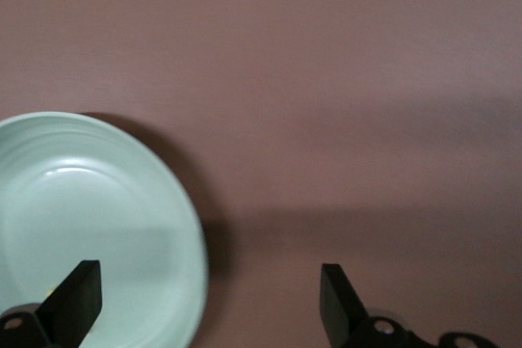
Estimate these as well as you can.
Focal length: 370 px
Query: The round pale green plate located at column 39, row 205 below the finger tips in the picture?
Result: No
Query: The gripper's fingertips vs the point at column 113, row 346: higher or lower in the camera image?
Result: Higher
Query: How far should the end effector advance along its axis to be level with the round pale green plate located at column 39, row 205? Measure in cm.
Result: ~10.5 cm
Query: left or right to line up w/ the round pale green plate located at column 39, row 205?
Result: Left
